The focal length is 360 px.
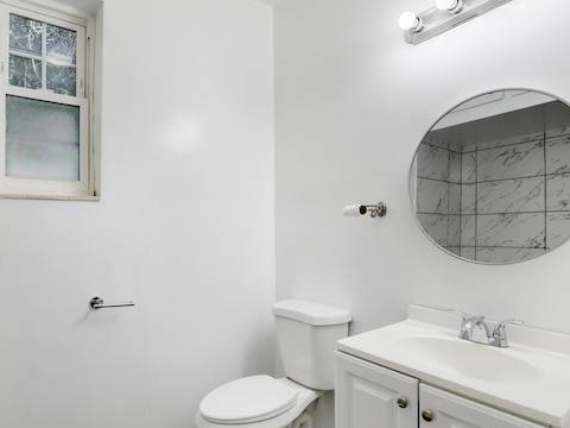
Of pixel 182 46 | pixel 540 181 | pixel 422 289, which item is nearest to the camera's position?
pixel 540 181

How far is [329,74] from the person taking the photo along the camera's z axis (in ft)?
6.35

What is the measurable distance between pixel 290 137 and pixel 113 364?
5.04 feet

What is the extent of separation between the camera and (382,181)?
5.51 ft

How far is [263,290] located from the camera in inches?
85.2

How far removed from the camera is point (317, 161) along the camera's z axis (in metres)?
1.98

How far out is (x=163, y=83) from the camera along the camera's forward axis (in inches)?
70.7

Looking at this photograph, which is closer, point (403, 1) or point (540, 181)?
point (540, 181)

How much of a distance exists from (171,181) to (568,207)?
5.22 feet

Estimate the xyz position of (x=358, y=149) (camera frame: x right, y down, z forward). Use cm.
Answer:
(35, -31, 179)

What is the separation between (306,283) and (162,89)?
4.22ft

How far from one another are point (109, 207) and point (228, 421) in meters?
1.06

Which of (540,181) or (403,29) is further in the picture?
(403,29)

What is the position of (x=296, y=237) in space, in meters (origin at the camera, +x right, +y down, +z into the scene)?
(0.06, 0.14, 2.09)

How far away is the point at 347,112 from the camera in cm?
184

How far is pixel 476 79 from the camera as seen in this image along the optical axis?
55.3 inches

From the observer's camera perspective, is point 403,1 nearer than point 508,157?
No

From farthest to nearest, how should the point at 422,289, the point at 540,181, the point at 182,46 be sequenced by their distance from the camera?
the point at 182,46 > the point at 422,289 > the point at 540,181

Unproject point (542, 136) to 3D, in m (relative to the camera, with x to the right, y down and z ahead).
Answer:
(0.84, -0.25, 1.28)

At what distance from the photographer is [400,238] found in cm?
160

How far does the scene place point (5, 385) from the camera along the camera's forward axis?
4.33 feet

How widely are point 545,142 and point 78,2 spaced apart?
78.7 inches

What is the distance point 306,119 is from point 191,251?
975mm
